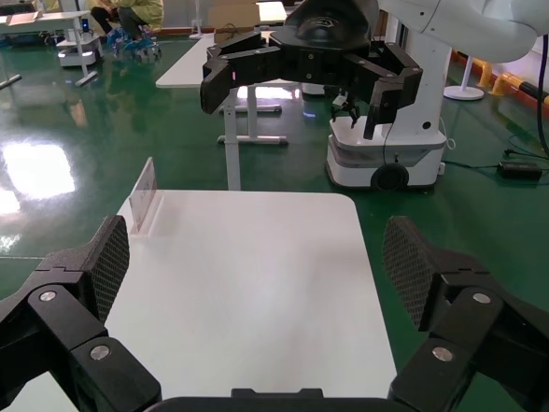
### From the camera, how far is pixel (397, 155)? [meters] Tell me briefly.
The depth of pixel (397, 155) is 1.728 m.

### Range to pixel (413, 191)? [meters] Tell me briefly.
In camera coordinates, pixel (413, 191) has a depth of 1.799 m.

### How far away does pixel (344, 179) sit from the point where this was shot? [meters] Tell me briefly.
The camera is separated from pixel (344, 179) by 1.821 m.

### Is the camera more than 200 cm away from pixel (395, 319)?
Nope

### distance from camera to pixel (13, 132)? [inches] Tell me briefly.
Along the camera's viewing axis, pixel (13, 132) is 95.4 in out.

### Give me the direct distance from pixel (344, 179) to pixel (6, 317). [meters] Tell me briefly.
The 3D distance between pixel (344, 179) and pixel (6, 317) comes to 1.771 m.

